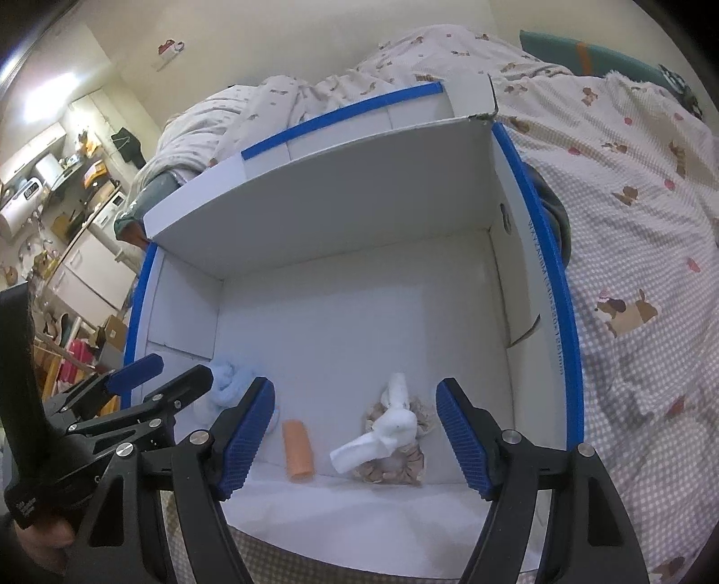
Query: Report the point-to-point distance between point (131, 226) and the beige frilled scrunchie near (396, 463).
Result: 61.0 centimetres
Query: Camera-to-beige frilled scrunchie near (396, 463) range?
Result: 19.2 centimetres
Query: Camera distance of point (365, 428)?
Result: 21.5 centimetres
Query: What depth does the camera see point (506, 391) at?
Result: 18.4 centimetres
